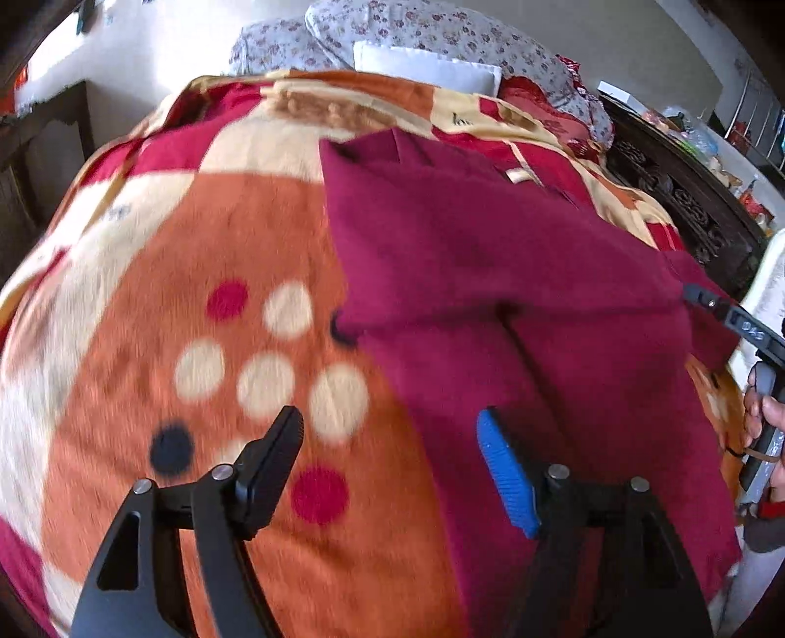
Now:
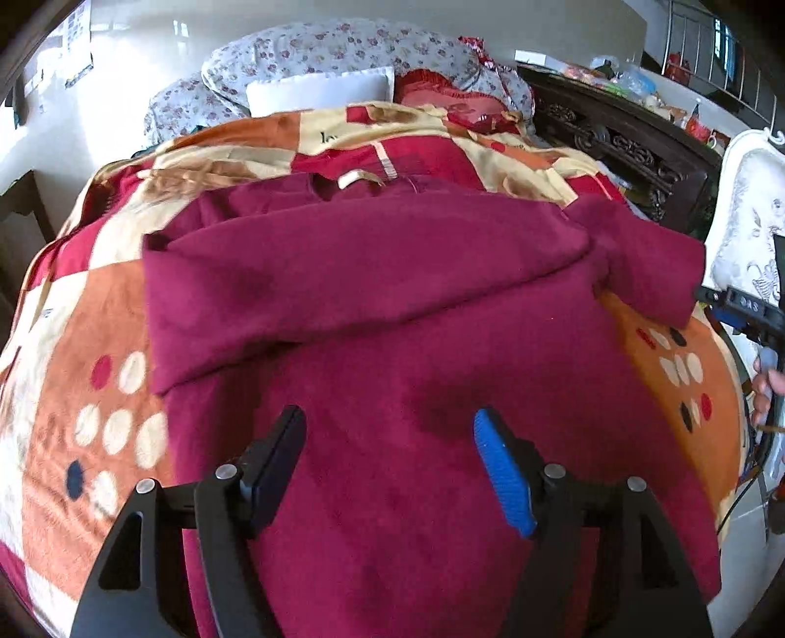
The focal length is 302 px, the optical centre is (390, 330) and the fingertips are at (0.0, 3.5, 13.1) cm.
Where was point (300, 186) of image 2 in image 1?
[484, 164]
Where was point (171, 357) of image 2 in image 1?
[396, 294]
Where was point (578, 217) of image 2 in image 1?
[676, 269]
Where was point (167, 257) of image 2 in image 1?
[371, 177]
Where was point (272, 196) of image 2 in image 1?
[468, 162]
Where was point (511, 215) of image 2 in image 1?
[642, 254]
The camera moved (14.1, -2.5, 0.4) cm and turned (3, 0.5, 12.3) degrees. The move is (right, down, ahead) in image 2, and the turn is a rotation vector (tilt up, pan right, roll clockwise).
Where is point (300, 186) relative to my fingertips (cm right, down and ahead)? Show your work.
Same point in image 1: (484, 164)
Lens distortion: too large to triangulate
Estimated depth ≈ 25.5 cm
Right of the camera ≈ -8.6 cm
Down from the camera ≈ -13.7 cm
Offset = (right, down, depth) − fingertips = (-8.6, -13.7, 25.5) − (0.0, 3.5, 13.1) = (-8.6, -17.2, 12.4) cm
Between the fingers? no
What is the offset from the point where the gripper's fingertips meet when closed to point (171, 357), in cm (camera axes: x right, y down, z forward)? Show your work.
Same point in image 1: (396, 294)
Lens distortion: too large to triangulate
Estimated depth ≈ 15.7 cm
Right of the camera ≈ -14.2 cm
Down from the camera ≈ 1.8 cm
Offset = (right, down, depth) − fingertips = (-14.2, 1.8, 15.7) − (0.0, 3.5, 13.1) = (-14.2, -1.7, 2.6) cm
Between the fingers? no
